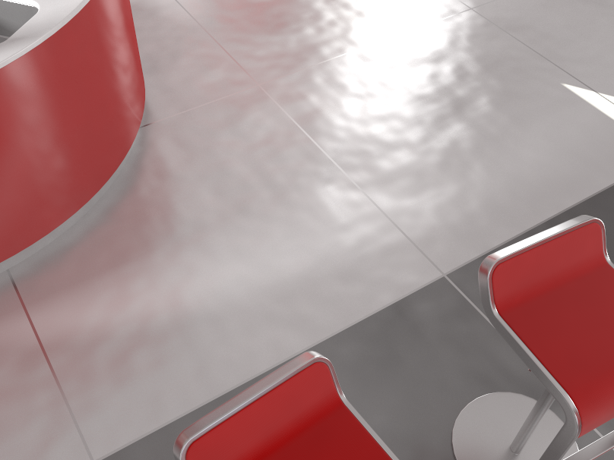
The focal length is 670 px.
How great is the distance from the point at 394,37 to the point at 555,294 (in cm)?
250

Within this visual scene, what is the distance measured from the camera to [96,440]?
223 cm

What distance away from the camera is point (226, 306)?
8.59 feet

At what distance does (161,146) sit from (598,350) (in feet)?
7.30

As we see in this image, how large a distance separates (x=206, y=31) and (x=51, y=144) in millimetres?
1673

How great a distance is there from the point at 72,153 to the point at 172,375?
3.16 feet

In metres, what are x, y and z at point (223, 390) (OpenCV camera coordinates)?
(-0.30, 0.57, 2.38)

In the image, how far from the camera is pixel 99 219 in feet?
9.52

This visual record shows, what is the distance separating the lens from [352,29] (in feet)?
13.0

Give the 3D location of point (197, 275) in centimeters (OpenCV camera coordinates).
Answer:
(-44, 18, 272)

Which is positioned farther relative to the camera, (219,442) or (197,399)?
(197,399)

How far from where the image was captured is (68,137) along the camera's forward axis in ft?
8.47

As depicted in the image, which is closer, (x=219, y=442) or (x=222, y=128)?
(x=219, y=442)

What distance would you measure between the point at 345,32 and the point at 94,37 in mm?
1778

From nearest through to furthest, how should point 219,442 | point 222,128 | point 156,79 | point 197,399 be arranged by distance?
point 219,442, point 197,399, point 222,128, point 156,79

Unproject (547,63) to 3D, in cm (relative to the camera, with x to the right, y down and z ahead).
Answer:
(133, -93, 379)

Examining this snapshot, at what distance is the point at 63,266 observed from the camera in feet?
8.95

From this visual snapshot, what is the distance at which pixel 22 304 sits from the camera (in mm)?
2594

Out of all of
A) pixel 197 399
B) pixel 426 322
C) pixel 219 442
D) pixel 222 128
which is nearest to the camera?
pixel 219 442

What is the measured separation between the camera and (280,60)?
3.74m

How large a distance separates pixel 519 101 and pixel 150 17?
2163 millimetres

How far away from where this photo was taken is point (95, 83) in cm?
263

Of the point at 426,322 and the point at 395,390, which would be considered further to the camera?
the point at 426,322
